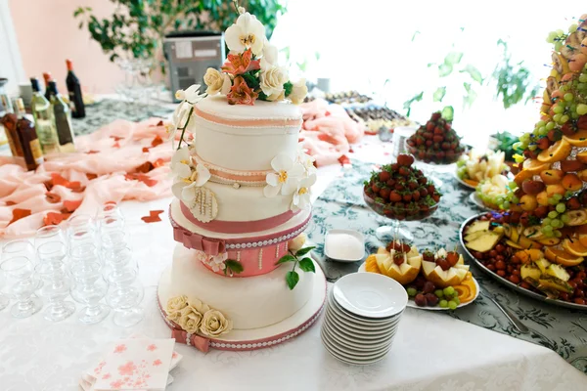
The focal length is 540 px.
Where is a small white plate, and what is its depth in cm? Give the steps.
Location: (431, 308)
Endpoints: (358, 271), (474, 300)
Span in pixels = √((474 − 358)² + (300 − 271)²) = 120 px
True span ≈ 24.8 cm
Distance = focal length × true span / span in pixels = 540 × 24.8 / 120 = 111.6 cm
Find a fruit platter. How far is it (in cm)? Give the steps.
Location: (529, 257)
Endpoints: (461, 227), (586, 283)
Span in pixels = √((586 − 461)² + (283 − 227)²) = 137 px
True span ≈ 30.3 cm
Distance = focal length × true span / span in pixels = 540 × 30.3 / 137 = 119.4 cm
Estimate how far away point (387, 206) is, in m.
1.21
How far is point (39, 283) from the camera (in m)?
1.07
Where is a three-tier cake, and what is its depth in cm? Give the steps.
Location: (240, 205)
Endpoints: (237, 349), (246, 15)
Span in pixels = √((246 − 237)² + (349 − 15)²) = 334 px
True span ≈ 61.3 cm
Distance = focal length × true span / span in pixels = 540 × 61.3 / 334 = 99.1 cm
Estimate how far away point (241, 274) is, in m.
1.03
